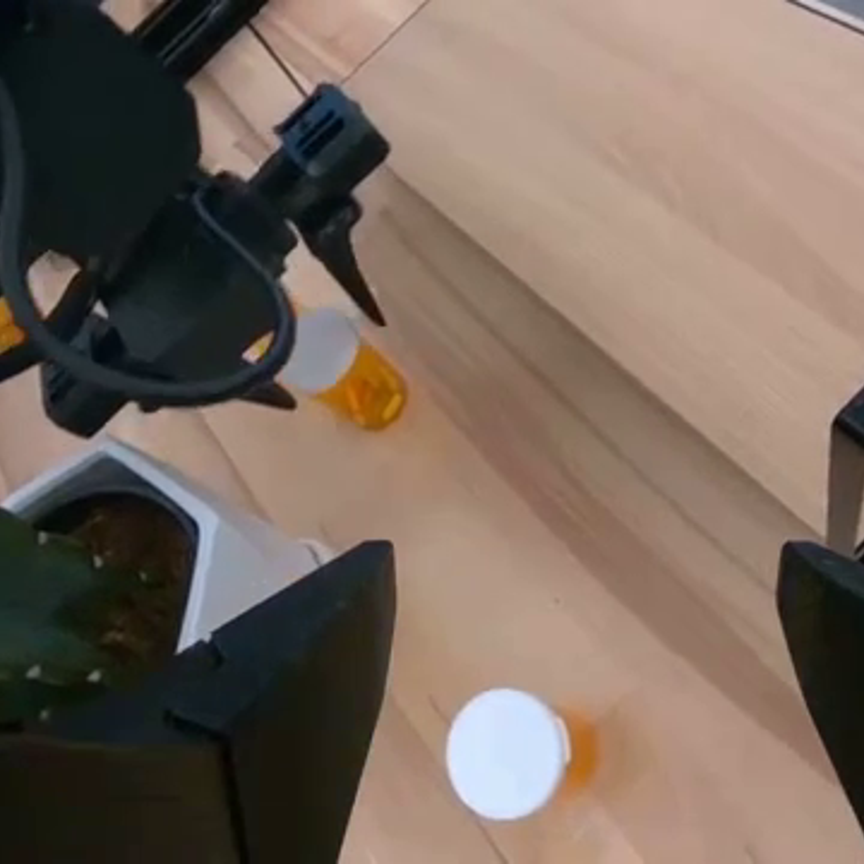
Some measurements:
The white angular pot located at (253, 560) is to the right of the end effector, true?
Nope
Left of the end effector or right of it, where's the white cap located at (510, 740)? Reply in plain English.
From the hand's current position, the white cap located at (510, 740) is to the left.
Approach-axis distance from fingertips to the white cap located at (510, 740), please. A rough figure will do. Reply in plain English.
Depth-wise, along the approach, the white cap located at (510, 740) lies in front of the fingers by 5 inches.
How far must you still advance to be level with the white angular pot? A rough figure will do. Reply in plain English.
Measured along the approach axis, the fingertips are short of the white angular pot by 7 inches.
camera view, up or down, to get the fingers pointed at the white cap located at (510, 740)
Reply in plain English.
In the camera picture, the jaws need to travel toward the white cap located at (510, 740) by going down.
